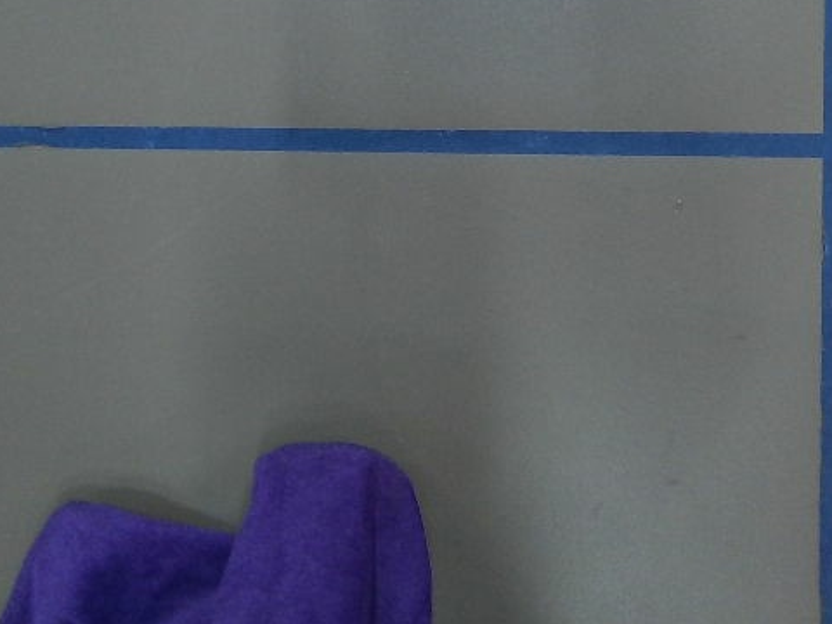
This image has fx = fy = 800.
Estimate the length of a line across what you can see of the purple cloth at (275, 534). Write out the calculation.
Physical span ≈ 15.9 cm
Edge pixels: (40, 534), (423, 534)
Span in the image = 423 - 40 = 383 px
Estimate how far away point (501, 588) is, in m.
0.329
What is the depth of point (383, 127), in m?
0.339
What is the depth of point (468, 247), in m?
0.335
